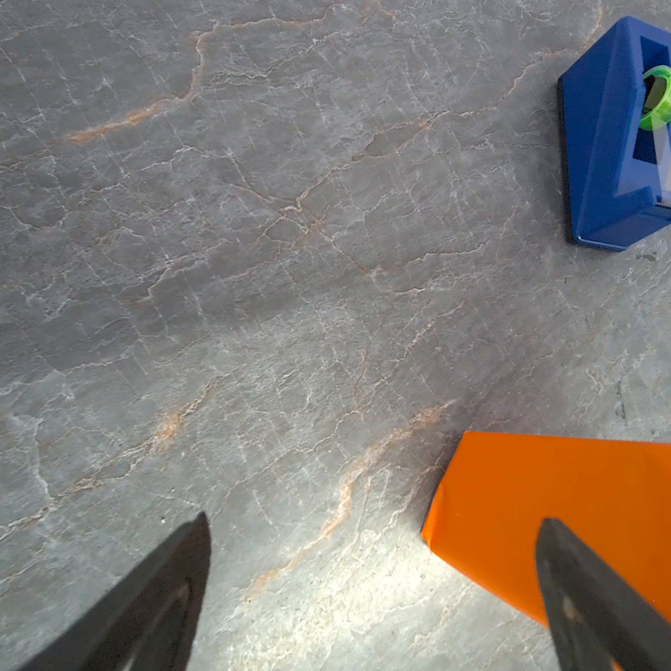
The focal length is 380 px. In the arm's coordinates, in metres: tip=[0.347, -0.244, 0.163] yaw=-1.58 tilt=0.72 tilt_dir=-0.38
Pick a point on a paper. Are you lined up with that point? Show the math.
Paper: at (662, 523)
Where the gripper would land, going straight down: (285, 467)
Offset right in the image: about 0.118 m
Offset up in the image: about -0.006 m
Image right, in the arm's axes = (cos(yaw), sin(yaw)) = (cos(-1.58), sin(-1.58)) = (-0.009, -1.000)
Image up, in the arm's axes = (-sin(yaw), cos(yaw)) = (1.000, -0.009)
Move = offset right * image right + offset up * image up = 0.118 * (-0.009, -1.000) + (-0.006) * (1.000, -0.009) = (-0.007, -0.118) m
New position = tip + move = (0.347, -0.244) + (-0.007, -0.118) = (0.340, -0.362) m
Distance to move = sqrt((-0.007)^2 + (-0.118)^2) = 0.118 m
Lined up (within 0.02 m)? 0.118 >= 0.02, so no
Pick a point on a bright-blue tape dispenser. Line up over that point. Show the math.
Bright-blue tape dispenser: at (615, 146)
Where the gripper would land, going straight down: (285, 467)
Offset right in the image: about 0.234 m
Offset up in the image: about 0.217 m
Image right, in the arm's axes = (cos(yaw), sin(yaw)) = (cos(-1.58), sin(-1.58)) = (-0.009, -1.000)
Image up, in the arm's axes = (-sin(yaw), cos(yaw)) = (1.000, -0.009)
Move = offset right * image right + offset up * image up = 0.234 * (-0.009, -1.000) + 0.217 * (1.000, -0.009) = (0.215, -0.236) m
New position = tip + move = (0.347, -0.244) + (0.215, -0.236) = (0.562, -0.480) m
Distance to move = sqrt(0.215^2 + (-0.236)^2) = 0.319 m
Lined up already (within 0.02 m)? 0.319 >= 0.02, so no
